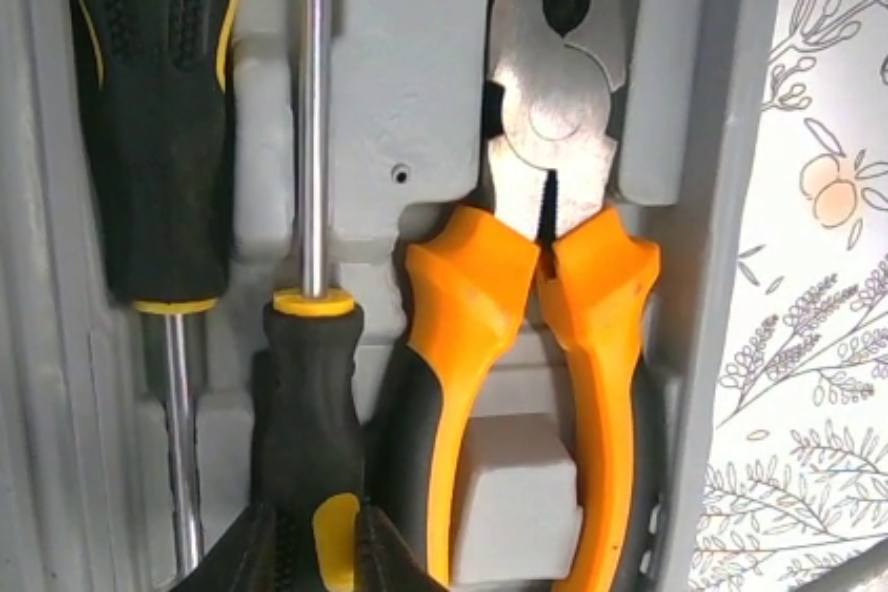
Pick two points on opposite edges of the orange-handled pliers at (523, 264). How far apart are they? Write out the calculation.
True size ~ 4.3 cm
Endpoints: (414, 245), (650, 286)
Apparent size = sqrt((650 - 414)**2 + (286 - 245)**2) = 240 px
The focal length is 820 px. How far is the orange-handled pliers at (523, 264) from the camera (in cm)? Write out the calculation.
Depth = focal length * true size / apparent size = 820 * 4.3 / 240 = 14.7 cm
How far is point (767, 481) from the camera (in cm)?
19.9
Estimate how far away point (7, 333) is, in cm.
13.3
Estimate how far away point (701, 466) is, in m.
0.16
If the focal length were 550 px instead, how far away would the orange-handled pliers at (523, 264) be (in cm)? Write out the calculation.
Depth = focal length * true size / apparent size = 550 * 4.3 / 240 = 9.9 cm
